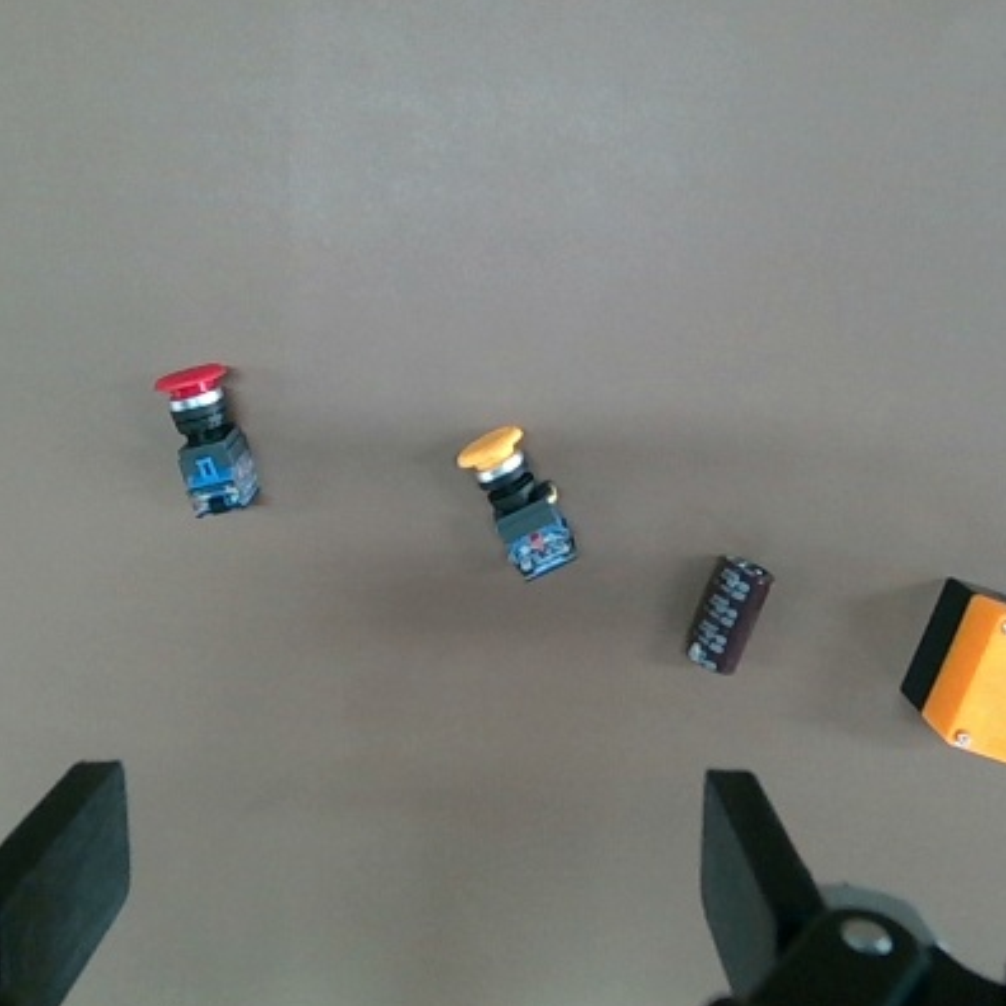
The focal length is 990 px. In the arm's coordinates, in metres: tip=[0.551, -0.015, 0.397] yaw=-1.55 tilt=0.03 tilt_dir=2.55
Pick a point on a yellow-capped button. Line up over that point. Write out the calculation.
Yellow-capped button: pixel (491, 450)
Spot straight below the gripper: (474, 448)
Offset right in the image ≈ 0.009 m
Offset up in the image ≈ 0.000 m
Image right, in the arm's axes = (cos(yaw), sin(yaw)) = (cos(-1.55), sin(-1.55)) = (0.021, -1.000)
Image up, in the arm's axes = (-sin(yaw), cos(yaw)) = (1.000, 0.021)
Move = offset right × image right + offset up × image up = 0.009 × (0.021, -1.000) + 0.000 × (1.000, 0.021) = (0.000, -0.009) m
Goal = tip + move = (0.551, -0.015) + (0.000, -0.009) = (0.551, -0.024) m
Distance to move = √(0.000² + (-0.009)²) = 0.009 m
Lined up before the move (within 0.02 m)? 0.009 < 0.02, so yes
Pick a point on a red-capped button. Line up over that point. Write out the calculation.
Red-capped button: pixel (204, 379)
Spot straight below the gripper: (474, 448)
Offset right in the image ≈ -0.143 m
Offset up in the image ≈ 0.040 m
Image right, in the arm's axes = (cos(yaw), sin(yaw)) = (cos(-1.55), sin(-1.55)) = (0.021, -1.000)
Image up, in the arm's axes = (-sin(yaw), cos(yaw)) = (1.000, 0.021)
Move = offset right × image right + offset up × image up = -0.143 × (0.021, -1.000) + 0.040 × (1.000, 0.021) = (0.037, 0.144) m
Goal = tip + move = (0.551, -0.015) + (0.037, 0.144) = (0.588, 0.129) m
Distance to move = √(0.037² + 0.144²) = 0.149 m
Lined up before the move (within 0.02 m)? 0.149 ≥ 0.02, so no
